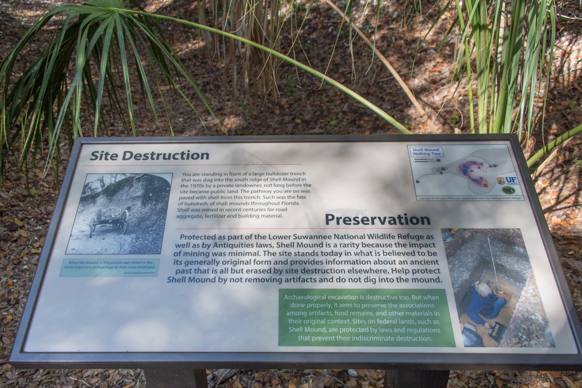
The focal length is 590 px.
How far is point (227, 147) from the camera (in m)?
1.223
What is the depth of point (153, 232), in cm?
109.9
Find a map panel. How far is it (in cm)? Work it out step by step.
Pixel: (464, 173)
Opposite edges: (411, 167), (517, 178)
Apparent size = √((517 − 411)² + (178 − 167)²) = 107 px
True size ≈ 21.0 cm
Distance = focal length × true size ÷ apparent size = 590 × 21.0 ÷ 107 = 115.8 cm
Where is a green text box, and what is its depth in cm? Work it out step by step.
Pixel: (364, 318)
Opposite edges: (279, 316), (450, 320)
Apparent size = √((450 − 279)² + (320 − 316)²) = 171 px
True size ≈ 29.0 cm
Distance = focal length × true size ÷ apparent size = 590 × 29.0 ÷ 171 = 100.1 cm
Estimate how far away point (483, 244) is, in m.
1.066
